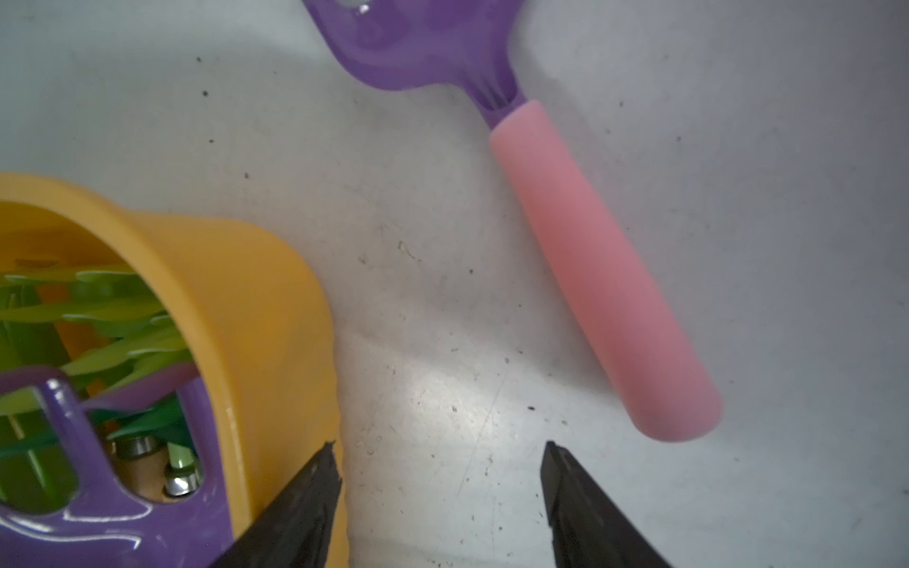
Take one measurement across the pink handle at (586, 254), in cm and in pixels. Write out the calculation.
True size ≈ 10.0 cm
Edge pixels: (506, 117), (694, 437)
Size in the image = √((694 - 506)² + (437 - 117)²) = 371 px
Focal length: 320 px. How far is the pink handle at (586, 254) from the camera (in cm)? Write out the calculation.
Depth = focal length × true size / size in the image = 320 × 10.0 / 371 = 8.6 cm
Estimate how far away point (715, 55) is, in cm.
9.2
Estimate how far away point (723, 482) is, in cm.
11.4
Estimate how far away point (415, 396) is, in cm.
13.0
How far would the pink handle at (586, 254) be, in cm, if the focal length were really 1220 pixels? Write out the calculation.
Depth = focal length × true size / size in the image = 1220 × 10.0 / 371 = 32.9 cm
